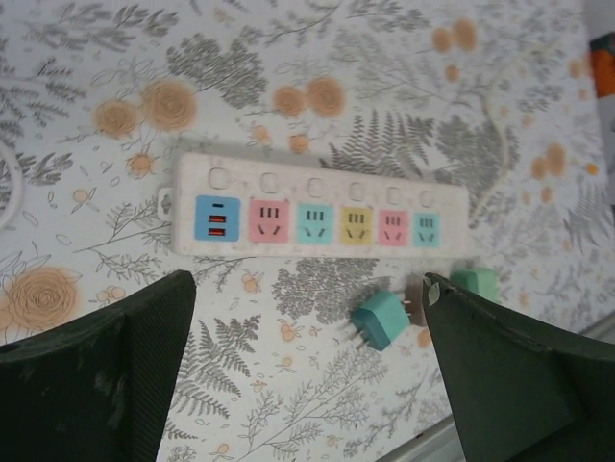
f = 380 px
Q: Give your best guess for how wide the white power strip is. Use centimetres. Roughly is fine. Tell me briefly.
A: Around 8 centimetres, I'd say.
